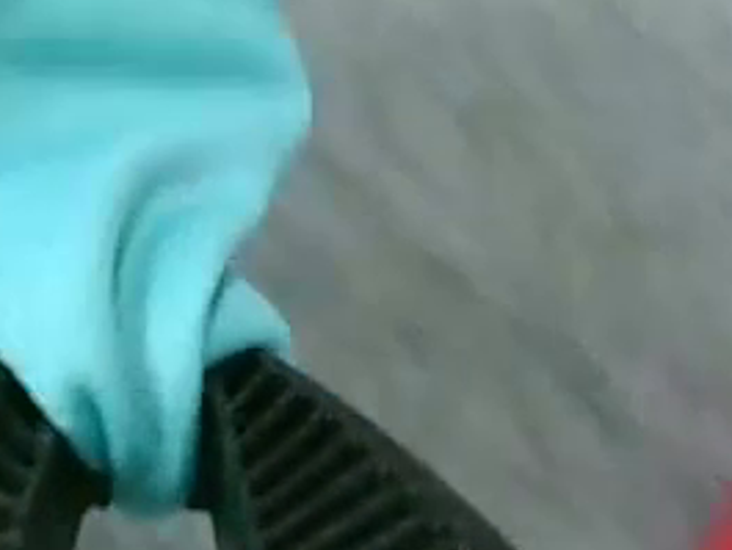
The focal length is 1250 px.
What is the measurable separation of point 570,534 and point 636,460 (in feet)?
0.083

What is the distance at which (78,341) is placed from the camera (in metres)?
0.119

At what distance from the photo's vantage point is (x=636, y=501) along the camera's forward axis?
13.12 inches

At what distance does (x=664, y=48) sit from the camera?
0.346 m

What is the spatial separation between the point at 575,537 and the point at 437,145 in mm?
106

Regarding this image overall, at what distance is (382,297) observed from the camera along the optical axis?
337 millimetres

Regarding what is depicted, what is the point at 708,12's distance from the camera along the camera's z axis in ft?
1.138

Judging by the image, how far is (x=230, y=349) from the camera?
0.129 meters

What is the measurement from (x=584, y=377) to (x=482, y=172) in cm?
5.9

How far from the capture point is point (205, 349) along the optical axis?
128mm

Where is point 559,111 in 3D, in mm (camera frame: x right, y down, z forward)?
(52, -44, 344)

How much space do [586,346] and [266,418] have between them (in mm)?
229

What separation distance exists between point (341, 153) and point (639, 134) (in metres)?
0.080

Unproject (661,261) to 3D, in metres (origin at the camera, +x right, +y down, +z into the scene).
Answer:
(0.077, -0.004, 0.341)

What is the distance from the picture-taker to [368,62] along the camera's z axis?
34.4cm

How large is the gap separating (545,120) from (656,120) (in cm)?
2.9

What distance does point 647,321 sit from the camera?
13.34 inches

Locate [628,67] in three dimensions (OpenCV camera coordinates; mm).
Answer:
(71, -56, 346)
